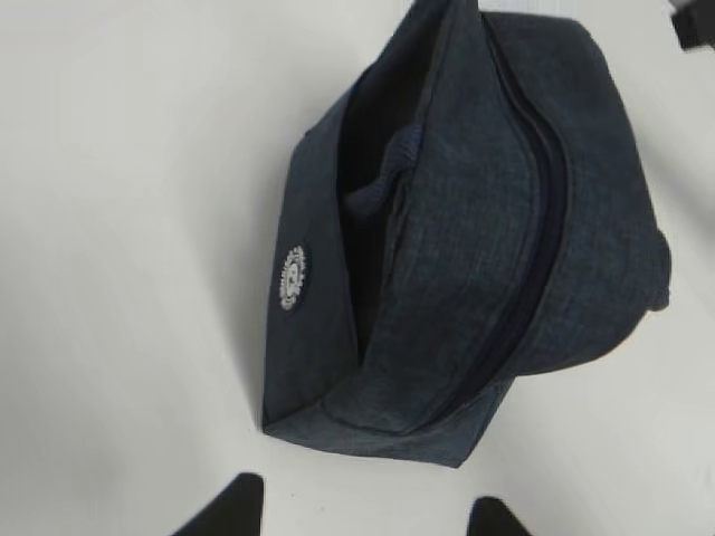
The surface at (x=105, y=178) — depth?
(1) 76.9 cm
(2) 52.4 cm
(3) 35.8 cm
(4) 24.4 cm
(3)
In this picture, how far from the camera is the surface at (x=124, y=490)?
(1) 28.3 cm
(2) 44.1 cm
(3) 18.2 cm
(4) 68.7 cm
(1)
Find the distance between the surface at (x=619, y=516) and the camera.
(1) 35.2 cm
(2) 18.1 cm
(1)
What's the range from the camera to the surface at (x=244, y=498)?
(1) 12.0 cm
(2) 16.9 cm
(1)
